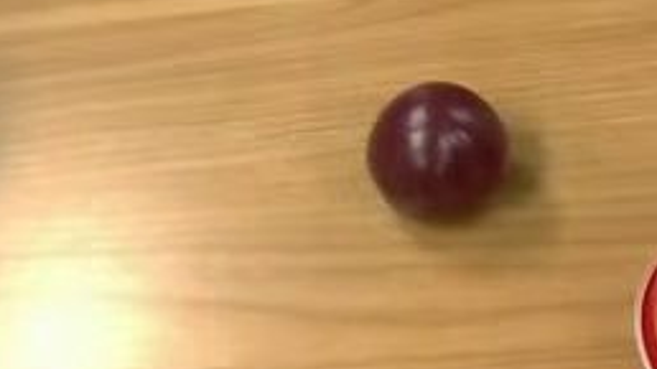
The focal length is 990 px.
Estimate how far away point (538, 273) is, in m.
0.36
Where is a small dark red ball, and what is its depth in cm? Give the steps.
Location: (436, 146)
Edge pixels: (367, 150), (508, 150)
Size in pixels = 508 - 367 = 141 px
Real size: about 5.1 cm
Distance from the camera = focal length * real size / size in pixels = 990 * 5.1 / 141 = 35.8 cm
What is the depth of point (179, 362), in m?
0.35
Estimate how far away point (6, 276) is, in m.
0.38
